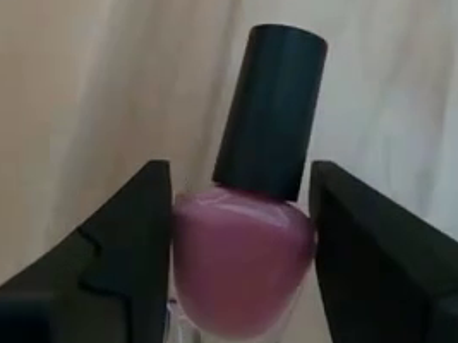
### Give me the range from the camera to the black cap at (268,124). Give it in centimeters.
About 9.5 centimeters.

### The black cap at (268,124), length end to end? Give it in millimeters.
My estimate is 30 millimeters.

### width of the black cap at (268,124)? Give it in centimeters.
Around 1.4 centimeters, I'd say.

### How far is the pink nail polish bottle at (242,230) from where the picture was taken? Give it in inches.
I'd say 3.5 inches.

